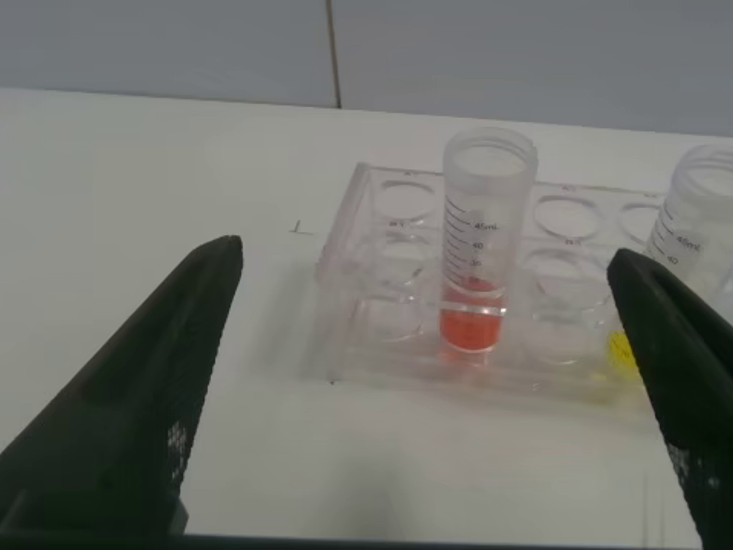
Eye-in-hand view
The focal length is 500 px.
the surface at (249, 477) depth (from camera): 215 mm
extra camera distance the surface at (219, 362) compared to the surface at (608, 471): 50 mm
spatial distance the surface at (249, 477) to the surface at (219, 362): 64 mm
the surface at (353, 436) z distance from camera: 224 mm
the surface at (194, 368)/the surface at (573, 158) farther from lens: The surface at (573, 158)
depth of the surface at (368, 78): 393 mm
